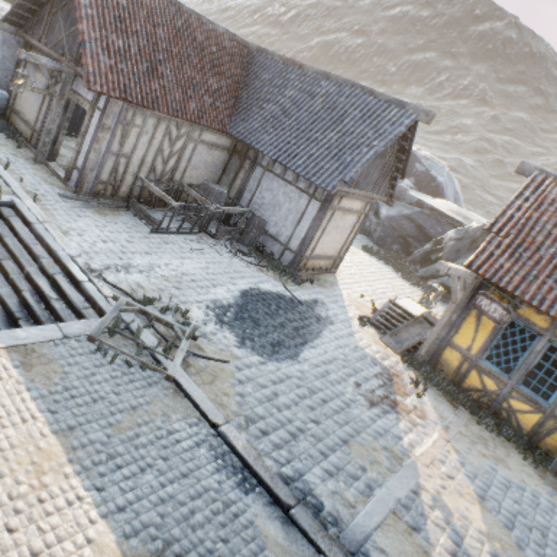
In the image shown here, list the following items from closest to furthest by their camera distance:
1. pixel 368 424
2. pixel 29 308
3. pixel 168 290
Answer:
pixel 29 308
pixel 368 424
pixel 168 290

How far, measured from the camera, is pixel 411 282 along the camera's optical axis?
821 inches

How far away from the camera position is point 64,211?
10.8m

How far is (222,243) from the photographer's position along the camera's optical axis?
14.1m

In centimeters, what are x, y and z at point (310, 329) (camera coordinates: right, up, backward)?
(71, -116, -1187)

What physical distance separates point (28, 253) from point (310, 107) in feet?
32.1

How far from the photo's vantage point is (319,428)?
848 cm

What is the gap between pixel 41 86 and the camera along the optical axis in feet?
42.2

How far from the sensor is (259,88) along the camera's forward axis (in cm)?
1559

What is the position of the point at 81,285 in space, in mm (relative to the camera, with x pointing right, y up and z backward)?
(-3766, -120, -8517)

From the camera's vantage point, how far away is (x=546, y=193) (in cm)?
1275

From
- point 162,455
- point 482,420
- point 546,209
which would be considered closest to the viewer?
point 162,455

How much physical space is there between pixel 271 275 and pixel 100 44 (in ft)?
25.8

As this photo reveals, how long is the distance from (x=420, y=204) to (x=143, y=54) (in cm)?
1837

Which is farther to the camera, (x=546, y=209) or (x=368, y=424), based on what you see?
(x=546, y=209)

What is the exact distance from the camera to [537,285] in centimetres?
1152

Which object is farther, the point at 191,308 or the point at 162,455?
the point at 191,308

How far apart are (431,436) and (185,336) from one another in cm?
540

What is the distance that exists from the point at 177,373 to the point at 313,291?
730 cm

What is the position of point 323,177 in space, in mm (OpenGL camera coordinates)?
(1214, 2918, -13055)

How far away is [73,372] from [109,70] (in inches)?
312

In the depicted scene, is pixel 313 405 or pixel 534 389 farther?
pixel 534 389

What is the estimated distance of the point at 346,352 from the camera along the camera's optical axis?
11725 millimetres
